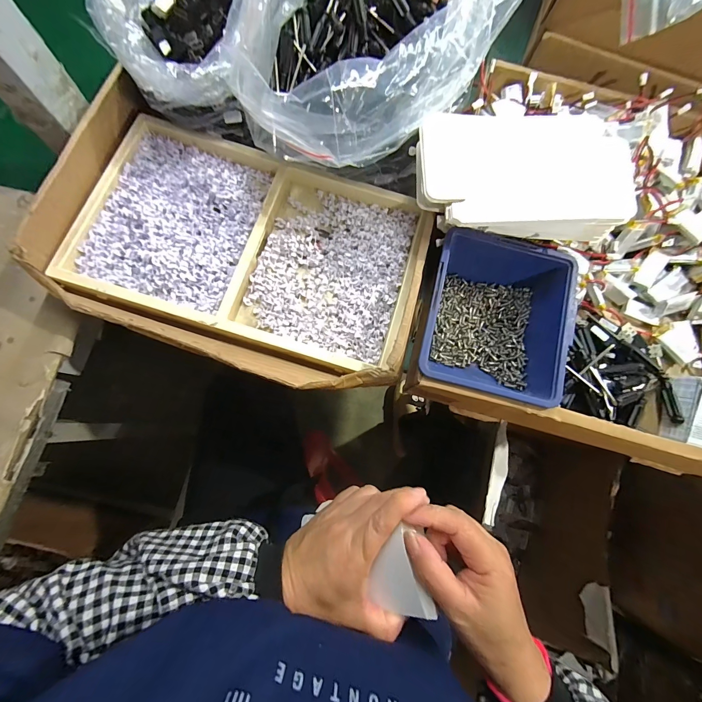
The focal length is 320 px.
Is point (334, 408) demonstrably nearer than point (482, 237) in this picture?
No

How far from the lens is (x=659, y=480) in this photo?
2.074ft

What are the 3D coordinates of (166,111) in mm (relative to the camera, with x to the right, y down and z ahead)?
(-179, -233, 309)

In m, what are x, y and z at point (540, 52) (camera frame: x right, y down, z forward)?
(0.225, -0.354, 0.377)

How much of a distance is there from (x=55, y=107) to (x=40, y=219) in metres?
0.098

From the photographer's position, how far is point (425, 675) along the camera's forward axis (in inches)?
8.41

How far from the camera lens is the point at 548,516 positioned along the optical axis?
2.830 ft

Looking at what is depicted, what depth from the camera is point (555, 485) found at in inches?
34.19

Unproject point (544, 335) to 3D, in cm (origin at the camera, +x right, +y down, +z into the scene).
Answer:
(17.8, -1.4, 29.2)

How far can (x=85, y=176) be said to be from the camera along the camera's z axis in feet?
0.984

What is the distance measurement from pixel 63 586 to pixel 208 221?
0.322 meters

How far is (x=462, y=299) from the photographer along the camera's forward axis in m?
0.330

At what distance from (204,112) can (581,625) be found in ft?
3.587

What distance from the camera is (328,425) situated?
1012 mm

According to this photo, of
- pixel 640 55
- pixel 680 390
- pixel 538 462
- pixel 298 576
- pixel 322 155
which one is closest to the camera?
pixel 298 576

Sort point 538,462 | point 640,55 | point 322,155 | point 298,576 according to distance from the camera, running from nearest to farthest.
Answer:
point 298,576 < point 322,155 < point 640,55 < point 538,462

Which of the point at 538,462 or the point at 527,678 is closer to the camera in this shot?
the point at 527,678

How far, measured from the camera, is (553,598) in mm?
772

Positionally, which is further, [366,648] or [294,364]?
[294,364]

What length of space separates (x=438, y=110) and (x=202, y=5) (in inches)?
11.23

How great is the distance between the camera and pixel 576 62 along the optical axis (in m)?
0.374

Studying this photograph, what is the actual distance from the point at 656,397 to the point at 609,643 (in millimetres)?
617

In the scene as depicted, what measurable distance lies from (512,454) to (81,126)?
109.3cm
